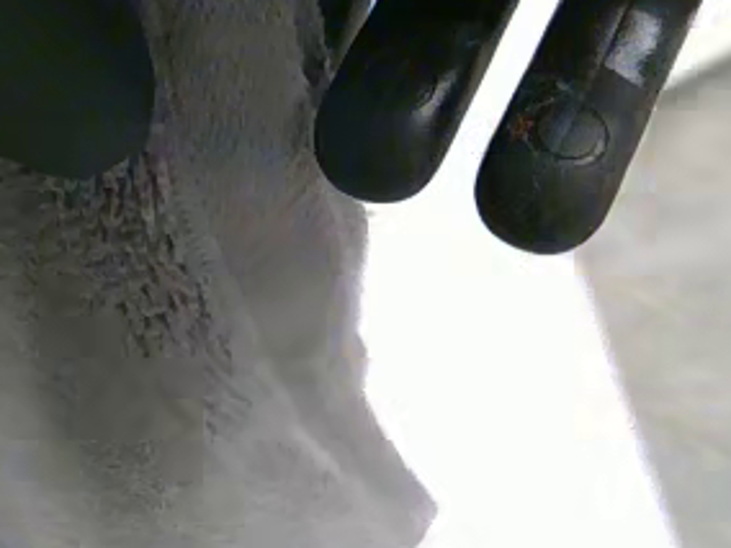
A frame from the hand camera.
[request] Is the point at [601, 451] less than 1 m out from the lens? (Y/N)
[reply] Y.
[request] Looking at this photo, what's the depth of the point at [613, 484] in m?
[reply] 0.636
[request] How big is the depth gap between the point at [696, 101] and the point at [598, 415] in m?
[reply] 0.168
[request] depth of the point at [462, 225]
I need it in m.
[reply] 0.635
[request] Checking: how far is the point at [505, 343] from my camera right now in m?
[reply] 0.597
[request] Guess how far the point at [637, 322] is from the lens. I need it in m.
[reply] 0.777
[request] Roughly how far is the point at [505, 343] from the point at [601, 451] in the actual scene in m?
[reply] 0.106
